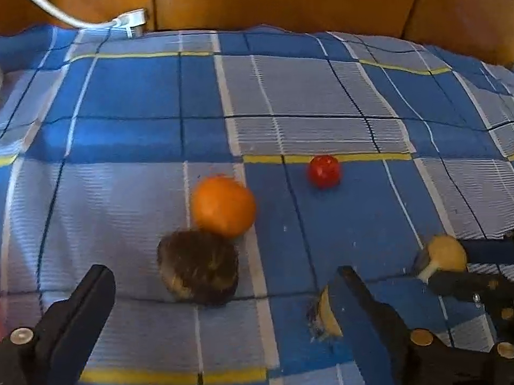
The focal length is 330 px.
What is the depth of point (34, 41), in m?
0.352
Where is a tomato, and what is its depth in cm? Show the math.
Location: (323, 169)
Endpoints: (324, 154), (324, 188)
Size in the image = 188 − 154 = 34 px
True size ≈ 2.5 cm
Distance = focal length × true size ÷ size in the image = 330 × 2.5 ÷ 34 = 24.3 cm
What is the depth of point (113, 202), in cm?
21.6
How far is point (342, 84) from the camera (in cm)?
33.1
